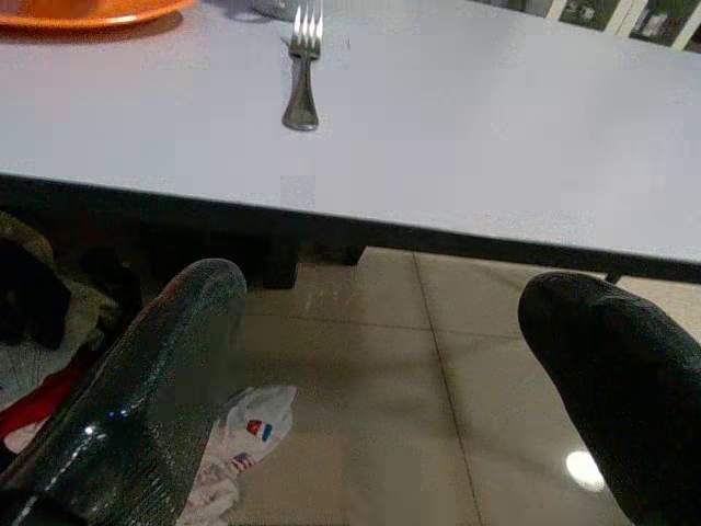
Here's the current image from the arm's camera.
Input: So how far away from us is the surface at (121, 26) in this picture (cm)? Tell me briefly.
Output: It's 32.5 cm away.
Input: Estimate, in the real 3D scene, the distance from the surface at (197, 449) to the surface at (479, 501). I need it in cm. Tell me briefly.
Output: Best guess: 91.2 cm.
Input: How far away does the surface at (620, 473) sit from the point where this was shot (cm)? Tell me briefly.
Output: The depth is 7.3 cm.
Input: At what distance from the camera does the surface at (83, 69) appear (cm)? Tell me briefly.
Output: Roughly 26.3 cm.
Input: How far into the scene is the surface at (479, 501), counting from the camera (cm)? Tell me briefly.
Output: Depth: 83.7 cm.
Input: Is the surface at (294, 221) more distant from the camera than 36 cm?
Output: no
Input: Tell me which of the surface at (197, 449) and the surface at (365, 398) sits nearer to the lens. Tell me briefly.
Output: The surface at (197, 449) is closer.
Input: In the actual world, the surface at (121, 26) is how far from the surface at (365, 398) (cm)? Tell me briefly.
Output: I get 81.7 cm.
